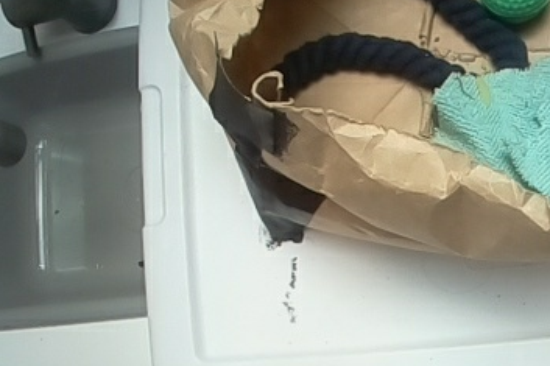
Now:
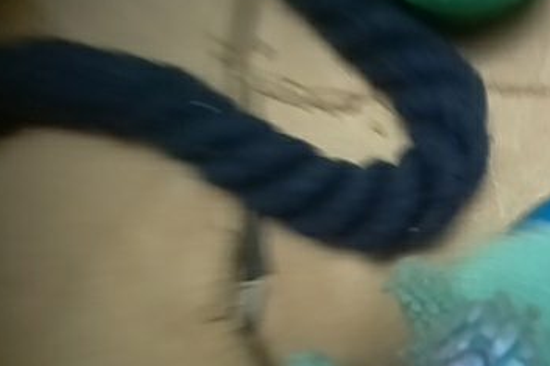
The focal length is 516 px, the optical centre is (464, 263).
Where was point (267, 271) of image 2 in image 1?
[437, 105]
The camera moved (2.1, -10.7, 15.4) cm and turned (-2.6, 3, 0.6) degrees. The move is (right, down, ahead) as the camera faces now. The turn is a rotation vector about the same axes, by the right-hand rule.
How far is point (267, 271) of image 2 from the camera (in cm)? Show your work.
Same point in image 1: (437, 105)
Lens distortion: small
With the camera's turn undone = (437, 105) rotated by (2.6, -3, -0.6) degrees = (407, 79)
Shift in y = 79 − 271 = -192 px
Pixels from centre = 79 − 263 = -184 px
Depth = (focal length × move down − pixels from centre × move ahead) / shift = (516 × (-10.7) − (-184) × 15.4) / (-192) = (-5521.2 − (-2833.6)) / (-192) = -2687.6 / (-192) = 14.0 cm
